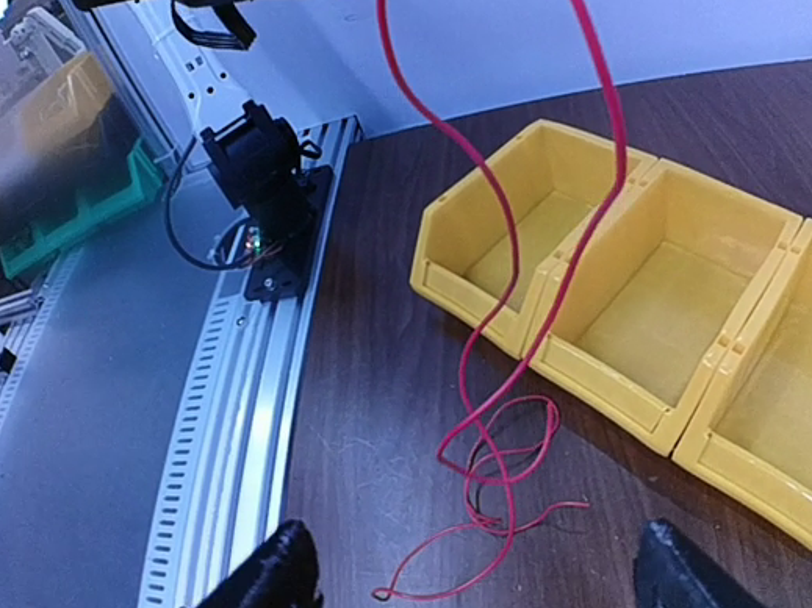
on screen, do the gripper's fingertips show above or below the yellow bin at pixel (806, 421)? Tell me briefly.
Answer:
The gripper's fingertips appear below the yellow bin at pixel (806, 421) in the 2D image.
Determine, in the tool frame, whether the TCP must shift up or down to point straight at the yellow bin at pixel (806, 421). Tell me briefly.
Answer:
It's down in the gripper's frame.
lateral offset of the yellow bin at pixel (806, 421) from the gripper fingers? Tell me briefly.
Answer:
I'd say 0.223 metres right.
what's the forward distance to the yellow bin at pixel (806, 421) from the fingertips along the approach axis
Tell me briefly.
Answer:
Estimated 0.167 metres.
